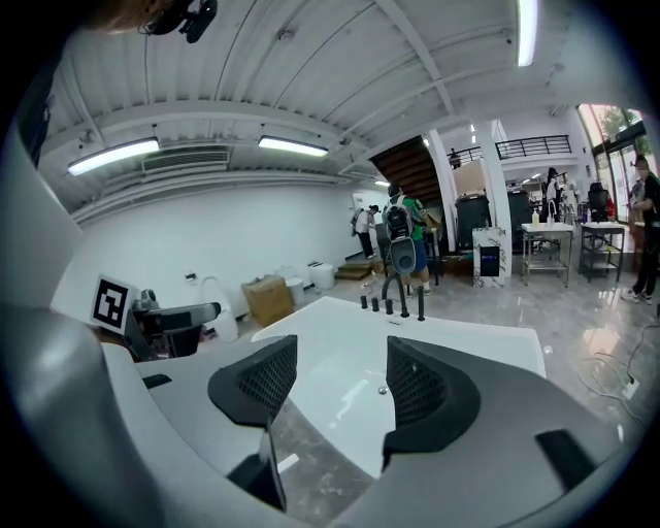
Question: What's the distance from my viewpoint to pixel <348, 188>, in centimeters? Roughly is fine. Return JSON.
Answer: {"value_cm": 476}

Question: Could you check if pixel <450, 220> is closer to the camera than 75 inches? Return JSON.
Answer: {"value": false}

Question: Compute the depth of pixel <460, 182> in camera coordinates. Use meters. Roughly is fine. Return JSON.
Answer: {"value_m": 3.08}

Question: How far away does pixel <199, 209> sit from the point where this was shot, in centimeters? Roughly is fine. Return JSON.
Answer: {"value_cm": 218}

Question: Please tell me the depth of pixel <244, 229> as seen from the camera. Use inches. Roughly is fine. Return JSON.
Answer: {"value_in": 108}

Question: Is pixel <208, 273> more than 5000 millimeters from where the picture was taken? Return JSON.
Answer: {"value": false}

